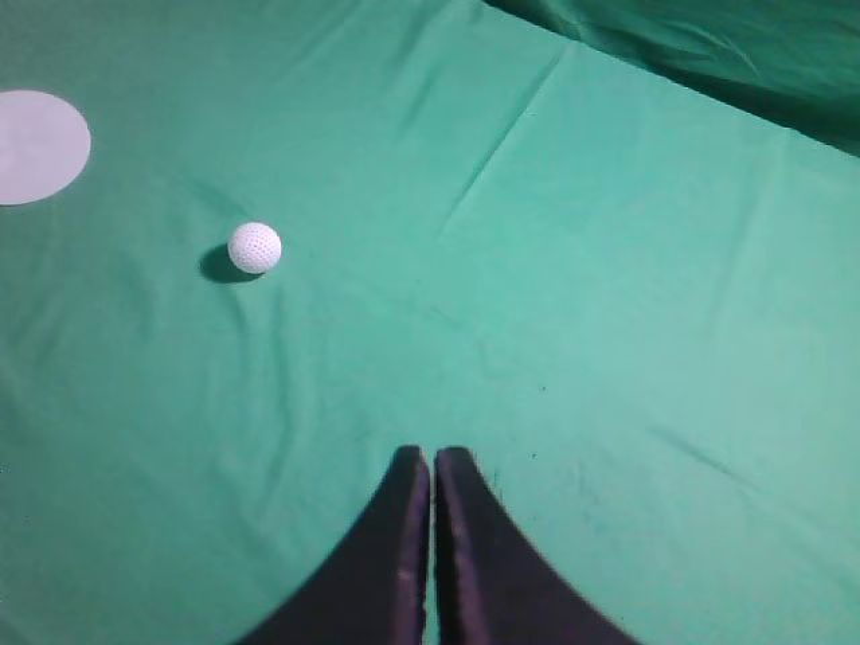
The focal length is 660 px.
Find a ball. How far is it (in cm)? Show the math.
Location: (255, 242)
Endpoints: (236, 229), (273, 266)
Apparent size = √((273 - 236)² + (266 - 229)²) = 52 px
Physical size ≈ 4.0 cm
Distance = focal length × physical size / apparent size = 660 × 4.0 / 52 = 50.8 cm
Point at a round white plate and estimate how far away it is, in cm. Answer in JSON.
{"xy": [46, 141], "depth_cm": 60.7}
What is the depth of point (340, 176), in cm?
60.4
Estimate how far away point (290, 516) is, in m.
0.448
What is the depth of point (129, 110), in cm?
63.9
